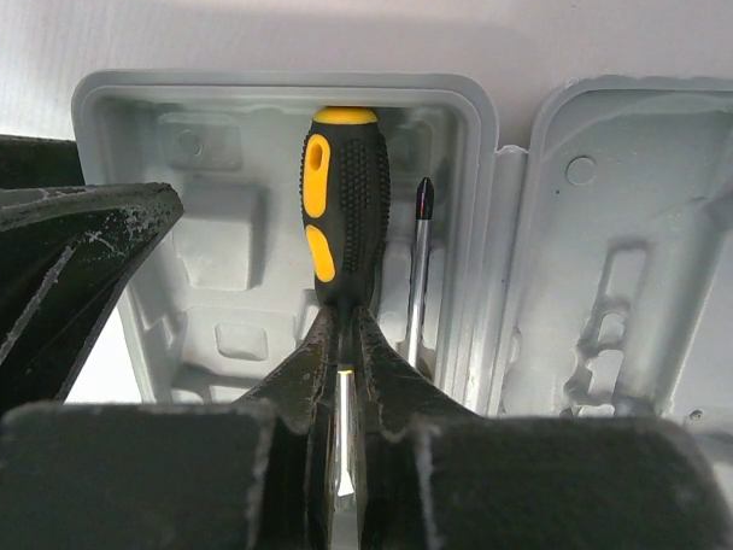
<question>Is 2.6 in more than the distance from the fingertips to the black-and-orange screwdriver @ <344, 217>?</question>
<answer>yes</answer>
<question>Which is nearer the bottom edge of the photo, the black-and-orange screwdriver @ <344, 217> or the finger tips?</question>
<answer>the finger tips</answer>
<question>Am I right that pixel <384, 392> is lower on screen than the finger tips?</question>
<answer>yes</answer>
